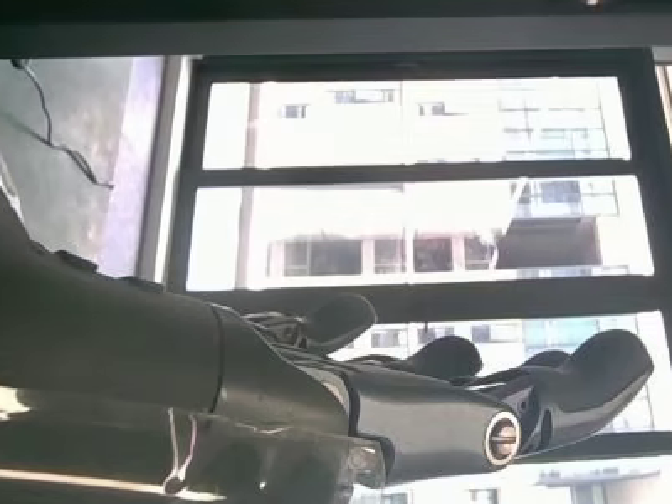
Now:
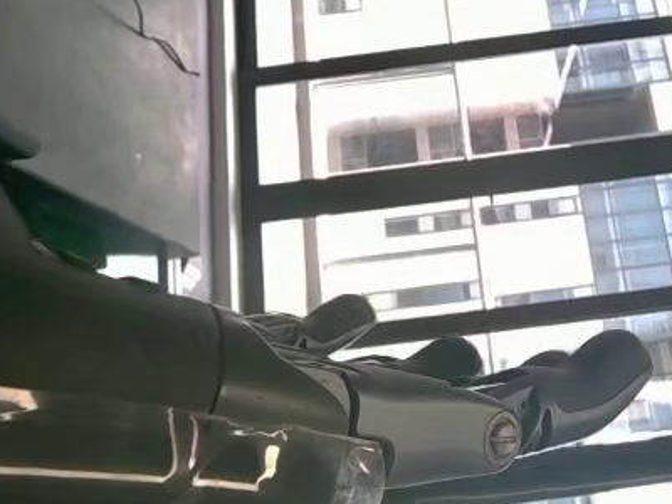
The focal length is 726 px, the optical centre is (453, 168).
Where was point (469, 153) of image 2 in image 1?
[411, 273]
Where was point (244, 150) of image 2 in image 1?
[176, 253]
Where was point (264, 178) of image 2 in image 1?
[193, 285]
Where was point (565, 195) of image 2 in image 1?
[506, 323]
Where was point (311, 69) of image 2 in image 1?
[258, 176]
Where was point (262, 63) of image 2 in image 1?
[208, 165]
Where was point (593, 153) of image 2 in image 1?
[537, 285]
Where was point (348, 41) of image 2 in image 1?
[302, 149]
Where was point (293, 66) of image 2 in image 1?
[239, 171]
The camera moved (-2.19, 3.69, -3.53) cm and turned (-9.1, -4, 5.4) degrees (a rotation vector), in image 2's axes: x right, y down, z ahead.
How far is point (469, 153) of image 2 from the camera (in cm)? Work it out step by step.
Same point in image 1: (411, 273)
Lens distortion: small
With the camera's turn undone = (411, 273) rotated by (9.1, 4, -5.4) degrees = (466, 158)
Parallax in y = 158 - 153 = 5 px, too small to triangulate
Estimated depth ≈ 340.3 cm
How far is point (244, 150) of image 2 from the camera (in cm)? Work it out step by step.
Same point in image 1: (176, 253)
Lens distortion: small
With the camera's turn undone = (176, 253) rotated by (9.1, 4, -5.4) degrees = (238, 159)
Parallax in y = 159 - 150 = 9 px, too small to triangulate
Estimated depth ≈ 350.9 cm
